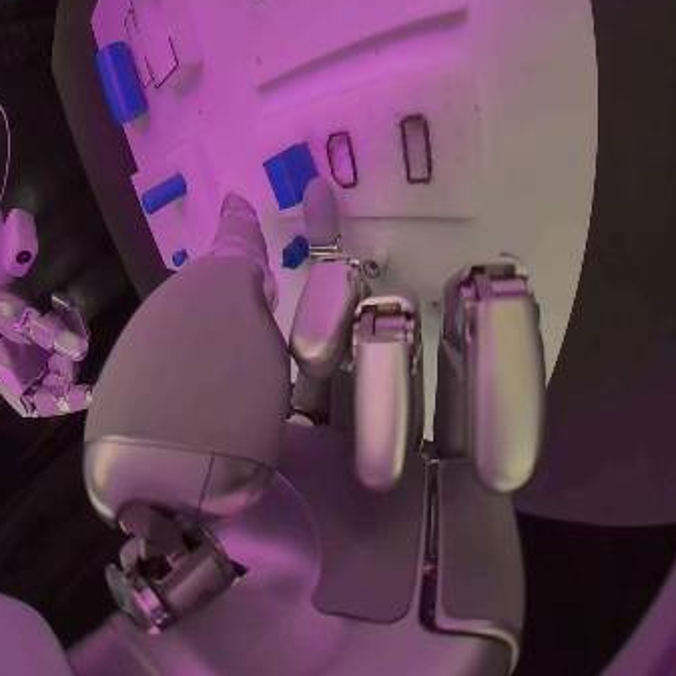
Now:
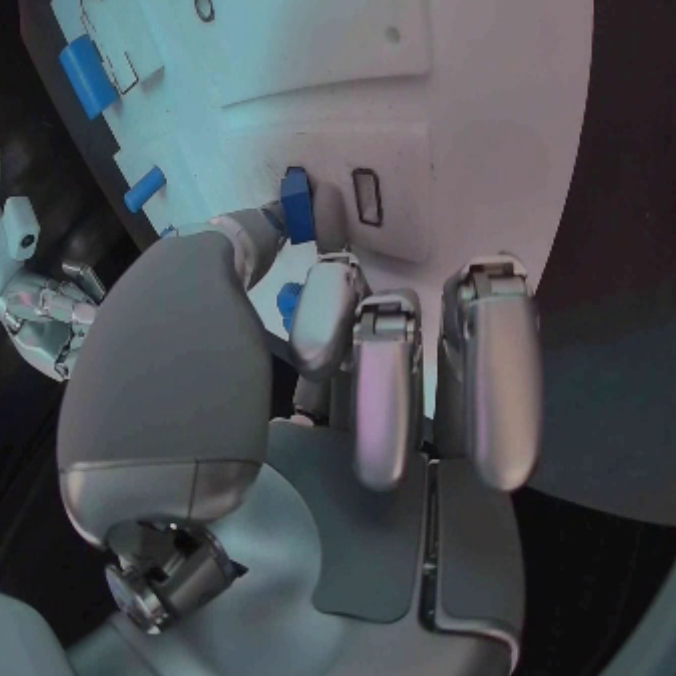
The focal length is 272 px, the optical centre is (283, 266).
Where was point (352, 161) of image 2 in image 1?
[400, 109]
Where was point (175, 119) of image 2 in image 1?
[206, 116]
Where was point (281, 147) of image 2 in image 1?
[324, 113]
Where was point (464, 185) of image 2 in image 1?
[508, 121]
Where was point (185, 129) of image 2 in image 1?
[216, 126]
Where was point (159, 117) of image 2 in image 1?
[188, 119]
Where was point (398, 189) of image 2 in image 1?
[448, 132]
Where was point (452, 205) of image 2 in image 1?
[500, 146]
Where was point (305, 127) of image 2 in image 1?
[352, 85]
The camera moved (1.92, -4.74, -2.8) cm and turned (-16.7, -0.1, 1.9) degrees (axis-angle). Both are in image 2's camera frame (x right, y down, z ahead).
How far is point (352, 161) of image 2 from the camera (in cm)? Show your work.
Same point in image 1: (400, 109)
Lens distortion: too large to triangulate
Depth: about 11.2 cm
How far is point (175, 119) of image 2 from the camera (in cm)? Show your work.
Same point in image 1: (206, 116)
Lens distortion: too large to triangulate
Depth: about 17.6 cm
